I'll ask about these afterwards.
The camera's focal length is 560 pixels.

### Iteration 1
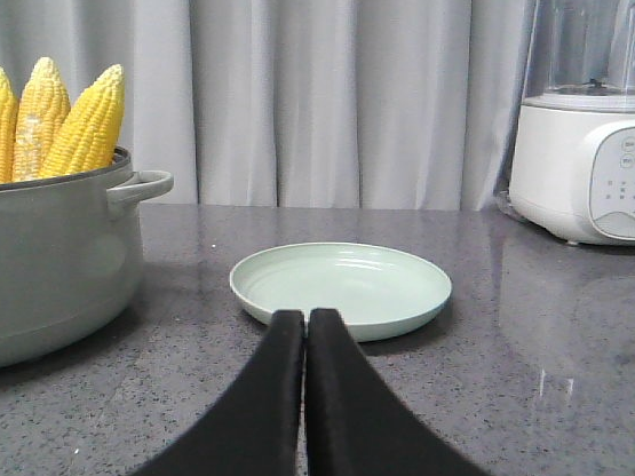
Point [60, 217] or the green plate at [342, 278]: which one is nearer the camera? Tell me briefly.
Point [60, 217] is closest.
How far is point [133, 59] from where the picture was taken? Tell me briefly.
Roughly 82.3 cm.

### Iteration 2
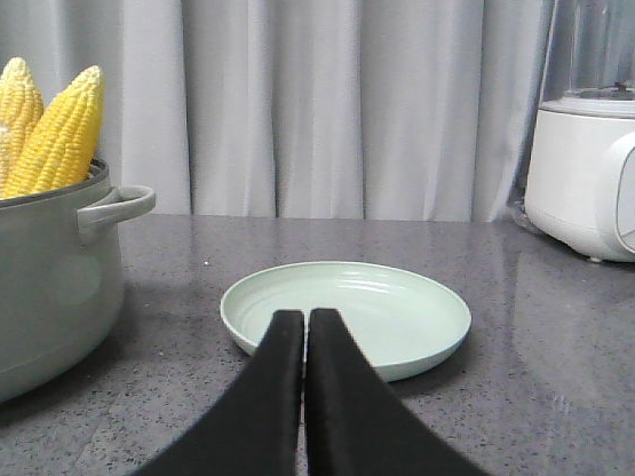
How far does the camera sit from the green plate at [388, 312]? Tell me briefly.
Estimated at 49.3 cm.

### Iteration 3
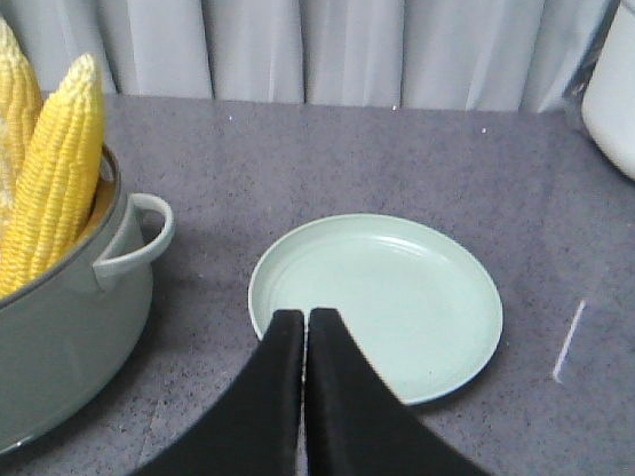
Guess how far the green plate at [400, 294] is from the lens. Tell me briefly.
Its depth is about 48.2 cm.
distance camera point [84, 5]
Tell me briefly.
I'd estimate 68.6 cm.
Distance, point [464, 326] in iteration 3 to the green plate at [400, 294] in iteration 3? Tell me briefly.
Around 6.0 cm.
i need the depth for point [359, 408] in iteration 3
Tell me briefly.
The depth is 8.1 cm.
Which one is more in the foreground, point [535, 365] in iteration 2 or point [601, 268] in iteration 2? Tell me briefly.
The closer one is point [535, 365] in iteration 2.
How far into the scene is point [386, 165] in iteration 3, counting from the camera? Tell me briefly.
Around 64.9 cm.
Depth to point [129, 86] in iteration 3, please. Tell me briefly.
Approximately 76.9 cm.
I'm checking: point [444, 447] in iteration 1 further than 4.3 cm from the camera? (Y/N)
Y
